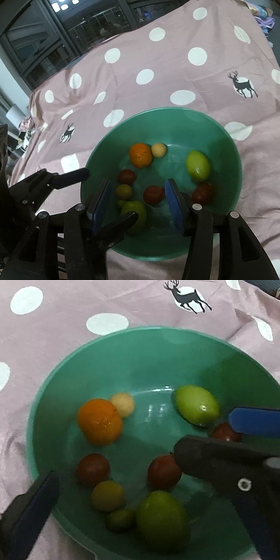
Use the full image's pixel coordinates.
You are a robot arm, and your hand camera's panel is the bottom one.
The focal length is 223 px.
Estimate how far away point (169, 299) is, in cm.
41.8
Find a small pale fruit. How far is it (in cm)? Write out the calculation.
Location: (122, 404)
Edges: (117, 393), (131, 414)
Size in the image = sqrt((131 - 117)**2 + (414 - 393)**2) = 25 px
True size ~ 2.6 cm
Depth = focal length * true size / size in the image = 223 * 2.6 / 25 = 23.2 cm
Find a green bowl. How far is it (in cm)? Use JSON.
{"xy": [262, 377], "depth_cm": 18.5}
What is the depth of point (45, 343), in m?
0.302
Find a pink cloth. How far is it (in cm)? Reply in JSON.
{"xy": [19, 337], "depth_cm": 30.5}
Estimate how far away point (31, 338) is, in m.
0.306
